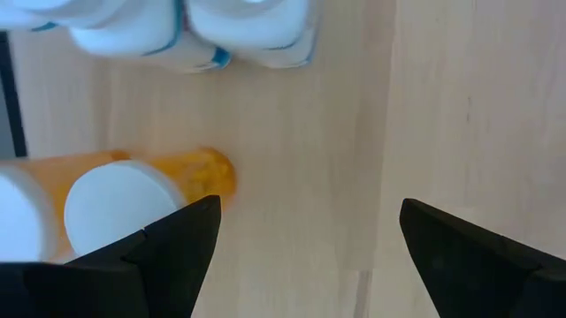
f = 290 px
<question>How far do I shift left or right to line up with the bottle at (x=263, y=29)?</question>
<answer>left: 0.016 m</answer>
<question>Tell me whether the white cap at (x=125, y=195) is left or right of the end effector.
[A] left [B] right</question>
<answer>A</answer>
